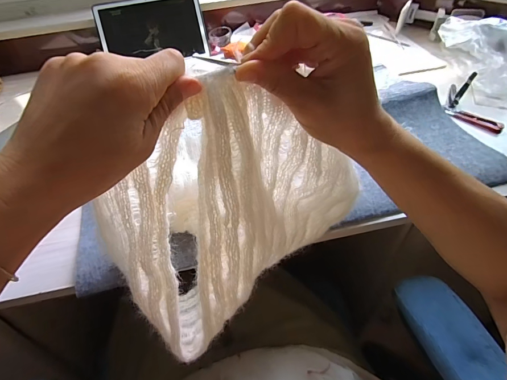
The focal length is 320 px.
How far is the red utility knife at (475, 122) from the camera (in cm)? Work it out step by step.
Opposite edges: (445, 109), (502, 131)
True size across the line of sight ≈ 10.4 cm
Size in the image = √((502 − 445)² + (131 − 109)²) = 61 px
Distance from the camera = focal length × true size / size in the image = 320 × 10.4 / 61 = 54.6 cm
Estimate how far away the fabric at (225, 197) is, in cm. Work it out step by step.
Opposite edges: (152, 326), (337, 150)
True size across the line of sight ≈ 23.2 cm
Size in the image = √((337 − 152)² + (326 − 150)²) = 255 px
Distance from the camera = focal length × true size / size in the image = 320 × 23.2 / 255 = 29.1 cm
